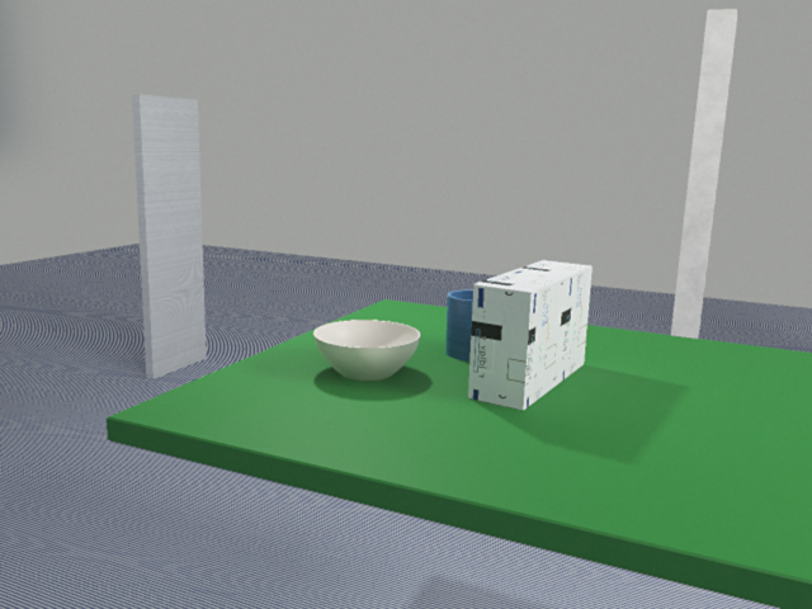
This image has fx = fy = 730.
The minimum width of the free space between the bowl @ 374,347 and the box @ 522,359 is 9.0 cm.
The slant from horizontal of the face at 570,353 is 90°.
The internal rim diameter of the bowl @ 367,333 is 14.2 cm.
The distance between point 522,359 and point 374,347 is 26.3 cm.
